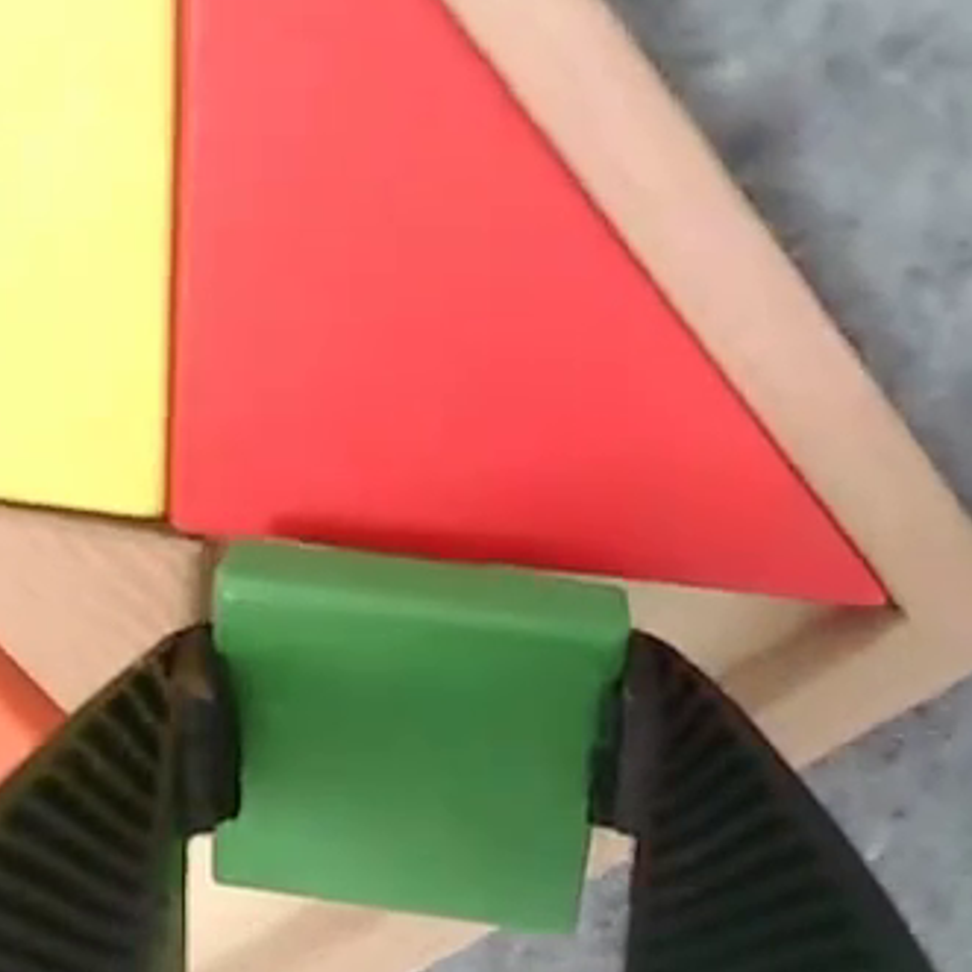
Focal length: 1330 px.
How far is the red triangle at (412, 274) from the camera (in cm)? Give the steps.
Real span: about 4.6 cm
Opposite edges: (170, 458), (559, 164)
Span in the image = sqrt((559 - 170)^2 + (458 - 164)^2) = 488 px
Distance from the camera = focal length * real span / span in the image = 1330 * 4.6 / 488 = 12.5 cm
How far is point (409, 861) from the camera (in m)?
0.13
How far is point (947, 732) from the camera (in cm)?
15.4
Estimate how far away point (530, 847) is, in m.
0.12
